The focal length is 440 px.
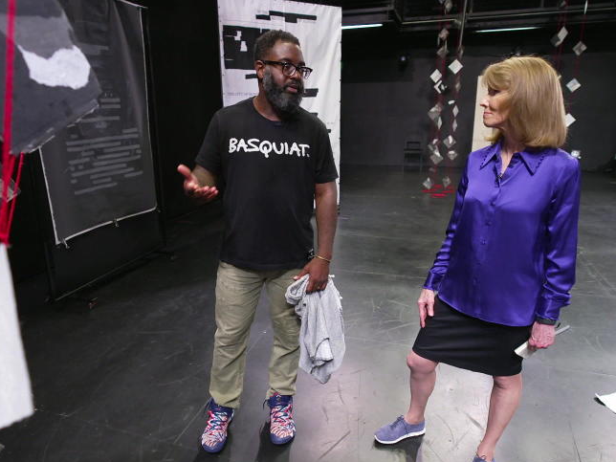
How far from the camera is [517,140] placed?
130 cm

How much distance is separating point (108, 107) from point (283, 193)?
2.05 metres

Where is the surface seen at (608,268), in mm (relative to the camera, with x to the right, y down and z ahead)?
(2485, 311, 3708)

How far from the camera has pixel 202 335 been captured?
2.55 metres

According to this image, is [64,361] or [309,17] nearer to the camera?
[64,361]

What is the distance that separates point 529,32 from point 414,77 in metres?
2.18

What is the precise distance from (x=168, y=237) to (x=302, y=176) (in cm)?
315

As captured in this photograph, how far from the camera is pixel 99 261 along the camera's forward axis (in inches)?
127

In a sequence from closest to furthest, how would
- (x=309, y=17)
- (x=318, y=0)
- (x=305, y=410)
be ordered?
(x=305, y=410), (x=309, y=17), (x=318, y=0)

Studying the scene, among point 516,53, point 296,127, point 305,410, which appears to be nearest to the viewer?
point 296,127

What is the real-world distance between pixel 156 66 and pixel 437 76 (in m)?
4.06

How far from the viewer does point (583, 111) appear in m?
8.67

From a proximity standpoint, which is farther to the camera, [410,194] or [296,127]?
[410,194]

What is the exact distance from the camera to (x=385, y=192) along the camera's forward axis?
685 cm

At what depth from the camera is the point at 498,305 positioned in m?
1.35

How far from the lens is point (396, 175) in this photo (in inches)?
335

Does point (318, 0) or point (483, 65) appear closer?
point (318, 0)

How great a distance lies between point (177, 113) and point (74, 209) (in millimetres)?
2178

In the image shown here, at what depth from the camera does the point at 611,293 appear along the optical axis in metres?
3.23

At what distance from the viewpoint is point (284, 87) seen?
142 centimetres

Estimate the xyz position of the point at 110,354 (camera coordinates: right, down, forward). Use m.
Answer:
(-1.07, 0.67, 2.34)

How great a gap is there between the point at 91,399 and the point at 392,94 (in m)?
8.95

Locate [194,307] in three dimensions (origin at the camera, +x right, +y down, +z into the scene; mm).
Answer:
(-755, 509, 2896)
